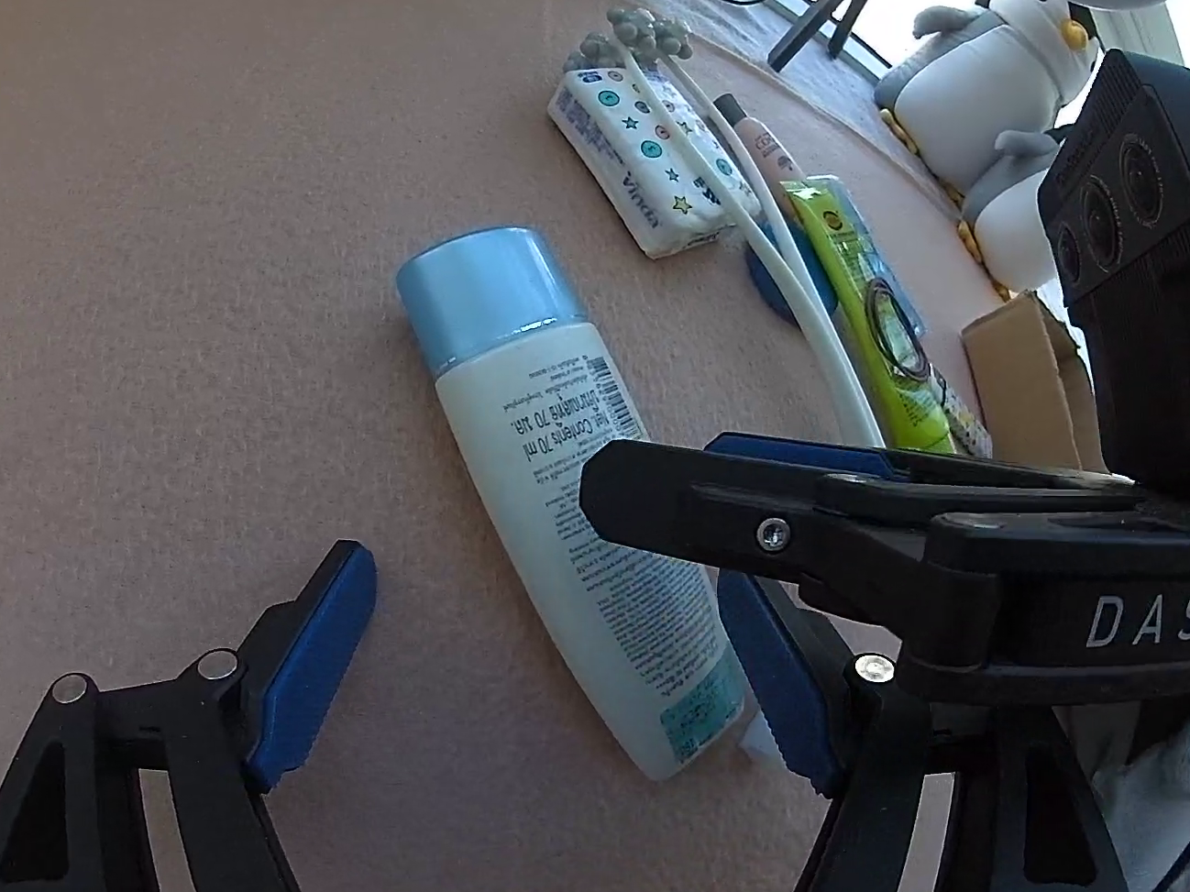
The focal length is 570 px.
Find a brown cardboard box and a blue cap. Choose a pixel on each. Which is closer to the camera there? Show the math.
Brown cardboard box: pixel (1004, 337), depth ≈ 28.0 cm
Blue cap: pixel (485, 287), depth ≈ 12.6 cm
Depths: 12.6 < 28.0
Closer: blue cap
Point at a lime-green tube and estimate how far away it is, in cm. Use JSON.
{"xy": [882, 346], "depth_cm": 21.0}
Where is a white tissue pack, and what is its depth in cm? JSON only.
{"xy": [633, 151], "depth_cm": 17.5}
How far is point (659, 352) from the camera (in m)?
0.181
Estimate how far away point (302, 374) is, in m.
0.129
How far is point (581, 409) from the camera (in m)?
0.124
